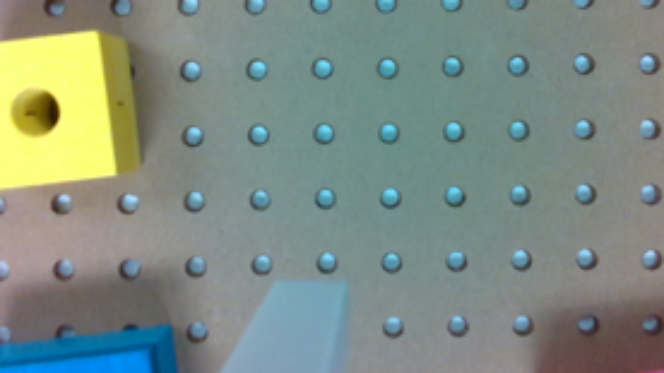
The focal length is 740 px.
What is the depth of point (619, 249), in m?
0.28
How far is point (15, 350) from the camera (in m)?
0.27
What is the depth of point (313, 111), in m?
0.28
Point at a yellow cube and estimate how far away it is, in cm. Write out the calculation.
Location: (58, 109)
Edge pixels: (56, 37), (71, 178)
Size in pixels = √((71 - 56)² + (178 - 37)²) = 142 px
Actual size ≈ 4.7 cm
Distance = focal length × actual size / size in pixels = 740 × 4.7 / 142 = 24.5 cm
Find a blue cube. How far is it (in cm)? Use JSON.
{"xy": [85, 369], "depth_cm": 24.9}
